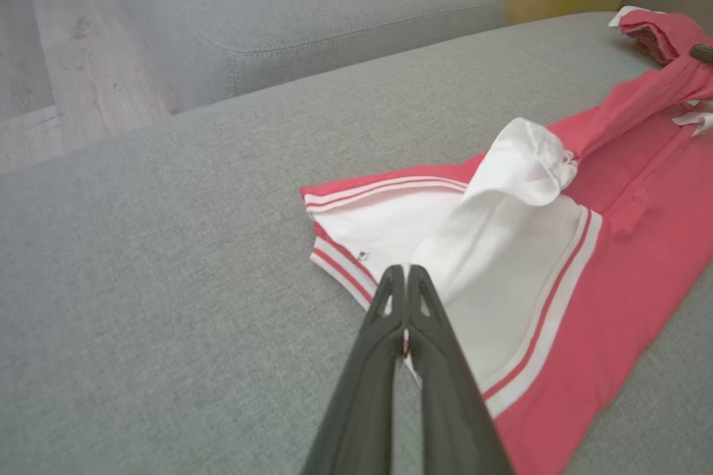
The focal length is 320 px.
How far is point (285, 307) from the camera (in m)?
0.176
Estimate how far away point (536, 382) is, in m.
0.167
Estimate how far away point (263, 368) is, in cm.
16.0
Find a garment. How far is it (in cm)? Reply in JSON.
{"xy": [562, 231], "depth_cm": 20.5}
